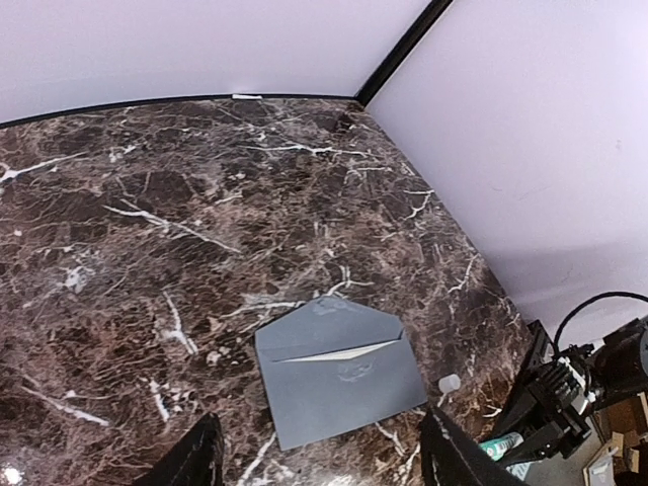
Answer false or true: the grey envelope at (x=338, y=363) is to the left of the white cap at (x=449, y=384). true
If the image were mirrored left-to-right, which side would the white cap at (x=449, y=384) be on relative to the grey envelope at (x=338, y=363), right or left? left
